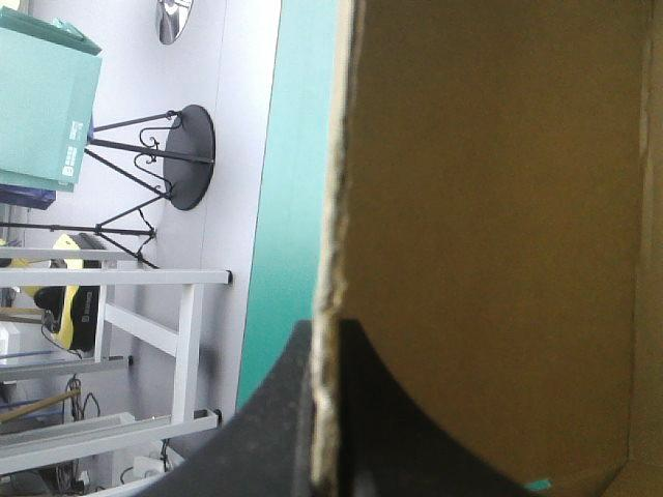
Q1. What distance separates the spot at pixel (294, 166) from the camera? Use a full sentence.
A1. The estimated depth of the spot at pixel (294, 166) from the camera is 1.5 ft.

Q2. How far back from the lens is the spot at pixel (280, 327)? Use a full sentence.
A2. From the look of it, the spot at pixel (280, 327) is 1.5 ft from the camera.

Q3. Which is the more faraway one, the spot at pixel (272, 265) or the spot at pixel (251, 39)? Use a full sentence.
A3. In this photo, of the spot at pixel (272, 265) and the spot at pixel (251, 39), the more distant one is the spot at pixel (251, 39).

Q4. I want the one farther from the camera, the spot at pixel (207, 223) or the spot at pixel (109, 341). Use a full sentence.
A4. For the spot at pixel (207, 223) versus the spot at pixel (109, 341), the deeper object is the spot at pixel (109, 341).

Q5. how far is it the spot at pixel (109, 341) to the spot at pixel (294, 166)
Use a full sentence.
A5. The estimated distance from the spot at pixel (294, 166) to the spot at pixel (109, 341) is 9.6 ft.

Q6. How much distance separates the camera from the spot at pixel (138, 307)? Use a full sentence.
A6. The distance from the camera to the spot at pixel (138, 307) is 9.2 ft.

